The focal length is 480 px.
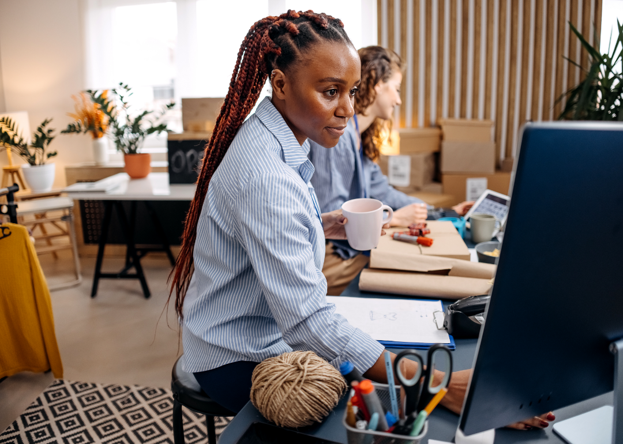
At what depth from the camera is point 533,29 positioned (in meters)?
3.72

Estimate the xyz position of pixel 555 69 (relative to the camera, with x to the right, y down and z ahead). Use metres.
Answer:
(1.90, -1.18, 3.76)

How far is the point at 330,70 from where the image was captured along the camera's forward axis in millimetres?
902

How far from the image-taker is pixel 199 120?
3266mm

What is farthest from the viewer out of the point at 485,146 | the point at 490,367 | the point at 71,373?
the point at 485,146

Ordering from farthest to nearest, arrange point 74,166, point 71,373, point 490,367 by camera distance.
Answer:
point 74,166 → point 71,373 → point 490,367

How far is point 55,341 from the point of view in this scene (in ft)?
7.39

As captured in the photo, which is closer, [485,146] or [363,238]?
[363,238]

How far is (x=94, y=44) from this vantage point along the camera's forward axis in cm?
436

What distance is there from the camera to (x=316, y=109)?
933 millimetres

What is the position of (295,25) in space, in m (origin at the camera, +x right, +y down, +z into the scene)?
(-0.03, -0.37, 0.91)

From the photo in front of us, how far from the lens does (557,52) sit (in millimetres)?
3736

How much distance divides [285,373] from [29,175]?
382 centimetres

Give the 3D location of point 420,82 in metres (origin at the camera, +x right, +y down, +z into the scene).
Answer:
(0.88, -1.13, 3.92)

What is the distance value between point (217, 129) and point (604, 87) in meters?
2.85

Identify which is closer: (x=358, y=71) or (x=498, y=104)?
(x=358, y=71)

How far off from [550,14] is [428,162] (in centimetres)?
148

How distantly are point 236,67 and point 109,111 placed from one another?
9.28 ft

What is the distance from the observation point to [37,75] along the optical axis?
447cm

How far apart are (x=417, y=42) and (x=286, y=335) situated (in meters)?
3.55

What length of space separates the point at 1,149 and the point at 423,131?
354 centimetres

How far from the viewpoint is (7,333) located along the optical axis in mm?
2197

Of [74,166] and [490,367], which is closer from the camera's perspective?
[490,367]
